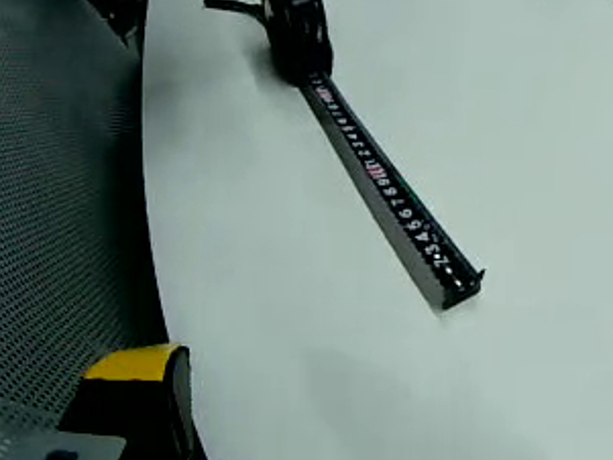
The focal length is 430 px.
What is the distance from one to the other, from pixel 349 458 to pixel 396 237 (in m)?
0.13

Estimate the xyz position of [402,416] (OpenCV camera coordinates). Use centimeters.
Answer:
(4.1, 9.3, 19.8)

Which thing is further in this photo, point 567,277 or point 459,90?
point 459,90

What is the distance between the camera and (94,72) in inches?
14.62

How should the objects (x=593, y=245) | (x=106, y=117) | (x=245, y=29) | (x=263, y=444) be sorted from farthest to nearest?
1. (x=245, y=29)
2. (x=106, y=117)
3. (x=593, y=245)
4. (x=263, y=444)

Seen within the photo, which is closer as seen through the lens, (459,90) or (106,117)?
(459,90)

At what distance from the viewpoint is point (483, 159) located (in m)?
0.28

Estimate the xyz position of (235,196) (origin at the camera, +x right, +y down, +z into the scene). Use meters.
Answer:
(-0.050, -0.022, 0.301)

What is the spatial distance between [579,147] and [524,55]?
0.13 metres

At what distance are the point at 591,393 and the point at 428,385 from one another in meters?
0.09

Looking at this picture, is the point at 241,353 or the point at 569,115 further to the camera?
the point at 569,115

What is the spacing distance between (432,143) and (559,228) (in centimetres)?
11.1

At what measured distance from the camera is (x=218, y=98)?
1.225 ft

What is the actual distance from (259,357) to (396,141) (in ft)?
0.59

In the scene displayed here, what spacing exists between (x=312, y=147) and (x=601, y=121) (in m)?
0.24

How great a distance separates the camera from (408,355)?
215 millimetres

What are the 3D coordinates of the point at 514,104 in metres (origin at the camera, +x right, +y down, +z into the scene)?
(0.166, -0.100, 0.310)

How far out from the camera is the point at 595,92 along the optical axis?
30.3 centimetres

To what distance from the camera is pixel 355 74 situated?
1.191 feet

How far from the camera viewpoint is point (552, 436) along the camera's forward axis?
172 millimetres

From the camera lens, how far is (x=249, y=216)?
288mm

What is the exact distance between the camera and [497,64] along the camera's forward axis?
346 millimetres

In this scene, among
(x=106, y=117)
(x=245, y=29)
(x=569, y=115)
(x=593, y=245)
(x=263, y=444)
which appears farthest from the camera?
(x=245, y=29)
